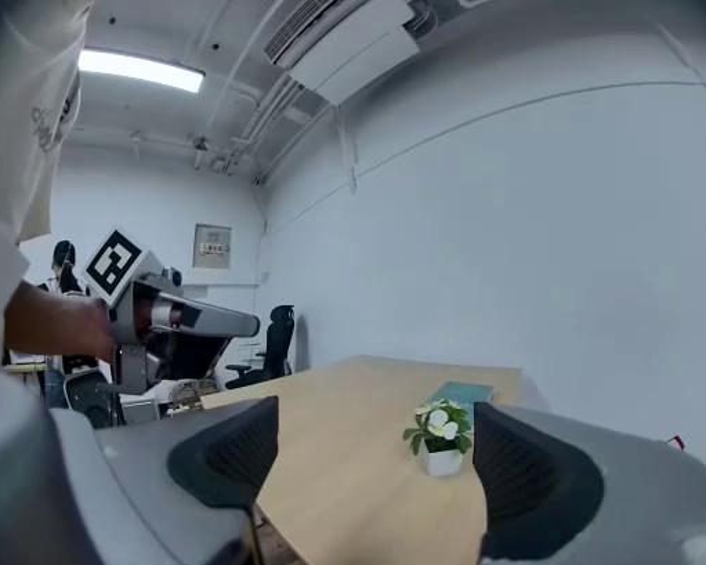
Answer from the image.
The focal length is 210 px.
Question: Determine whether pixel 419,328 or pixel 228,232 is closer to the camera. Reply in plain English.
Answer: Pixel 419,328 and pixel 228,232 differ in depth, and the closer of them is pixel 419,328.

Question: Determine whether pixel 341,152 or pixel 267,308 is closer to the camera. Reply in plain English.
Answer: Pixel 341,152 and pixel 267,308 differ in depth, and the closer of them is pixel 341,152.

Question: Determine whether pixel 502,218 or pixel 369,468 is closer to the camera. Reply in plain English.
Answer: Pixel 502,218 and pixel 369,468 differ in depth, and the closer of them is pixel 369,468.

Question: Can you tell how far pixel 332,330 is from the camera? Reply in plain English.
Answer: Pixel 332,330 is at a depth of 5.5 feet.

Question: How far off is pixel 419,328 from pixel 332,330? Reply in plain English.
Answer: The direct distance between pixel 332,330 and pixel 419,328 works out to 2.6 feet.

